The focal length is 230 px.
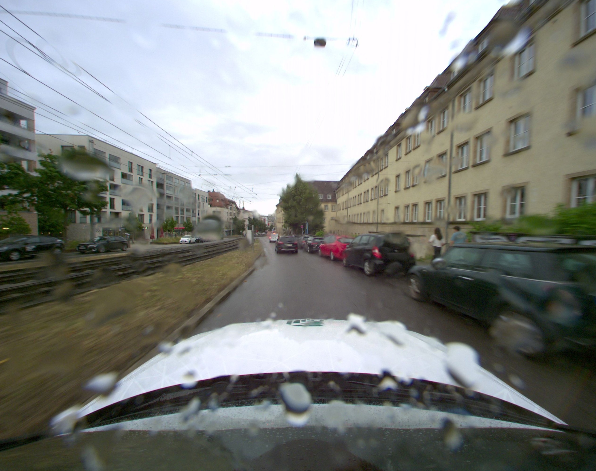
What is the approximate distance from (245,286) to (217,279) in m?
0.88

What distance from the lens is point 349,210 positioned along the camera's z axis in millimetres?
54728

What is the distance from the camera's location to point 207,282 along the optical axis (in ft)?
21.5

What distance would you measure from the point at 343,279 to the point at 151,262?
425 inches

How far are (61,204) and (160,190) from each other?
159 feet

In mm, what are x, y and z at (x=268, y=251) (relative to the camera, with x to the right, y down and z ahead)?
(-2673, 1464, 20773)

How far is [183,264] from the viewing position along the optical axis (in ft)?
33.0

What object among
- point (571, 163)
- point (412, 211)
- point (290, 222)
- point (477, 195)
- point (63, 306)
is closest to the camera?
point (63, 306)

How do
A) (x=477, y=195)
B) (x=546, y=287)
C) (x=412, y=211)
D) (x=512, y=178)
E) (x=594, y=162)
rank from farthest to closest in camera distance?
(x=412, y=211), (x=477, y=195), (x=512, y=178), (x=594, y=162), (x=546, y=287)

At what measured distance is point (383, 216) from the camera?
33149 mm

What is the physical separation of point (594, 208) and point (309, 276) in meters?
8.91

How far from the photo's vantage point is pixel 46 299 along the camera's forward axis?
16.3 feet

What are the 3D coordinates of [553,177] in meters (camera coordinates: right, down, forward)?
(12.12, -2.70, 10.52)

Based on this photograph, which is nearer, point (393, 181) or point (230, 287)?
point (230, 287)

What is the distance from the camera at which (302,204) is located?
46.1 meters

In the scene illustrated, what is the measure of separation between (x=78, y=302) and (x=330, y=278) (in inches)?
246

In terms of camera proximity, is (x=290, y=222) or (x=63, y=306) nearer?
(x=63, y=306)

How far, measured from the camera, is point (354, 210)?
49.0 meters

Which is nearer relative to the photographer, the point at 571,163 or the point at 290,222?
the point at 571,163

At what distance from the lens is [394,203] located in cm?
2867

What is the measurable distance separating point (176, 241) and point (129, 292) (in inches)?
1552

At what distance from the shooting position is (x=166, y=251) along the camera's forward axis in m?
21.2

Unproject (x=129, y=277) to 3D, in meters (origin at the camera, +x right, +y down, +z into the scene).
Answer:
(-5.56, 1.37, 7.65)
